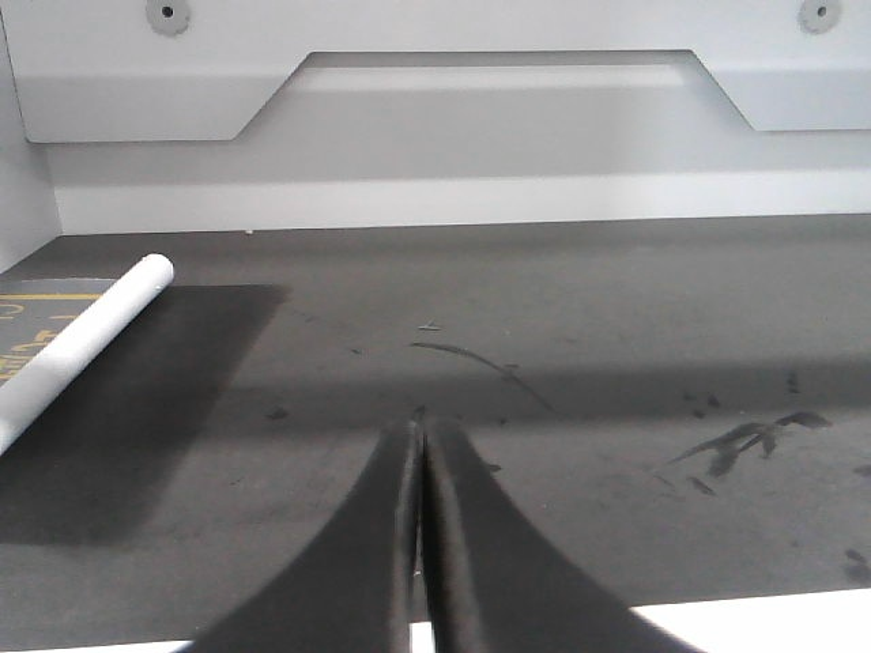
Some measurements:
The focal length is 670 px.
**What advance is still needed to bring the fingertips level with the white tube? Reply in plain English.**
27.6 centimeters ahead.

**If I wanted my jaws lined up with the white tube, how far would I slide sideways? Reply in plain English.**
24.2 centimeters left, more or less.

